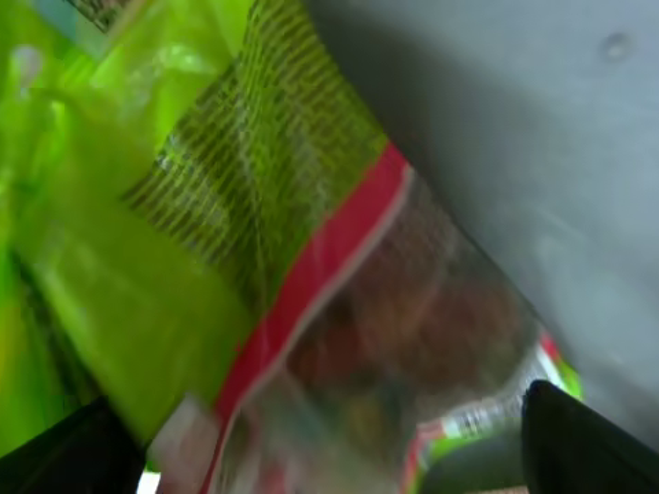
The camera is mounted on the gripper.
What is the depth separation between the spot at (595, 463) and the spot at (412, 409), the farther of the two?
47 millimeters.
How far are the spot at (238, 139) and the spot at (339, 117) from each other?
20 millimeters.
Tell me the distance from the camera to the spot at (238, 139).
87 millimeters.
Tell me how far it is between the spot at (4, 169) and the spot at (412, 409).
105 millimeters.
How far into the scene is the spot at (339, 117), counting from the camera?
87 millimeters.
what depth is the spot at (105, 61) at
89 millimeters.
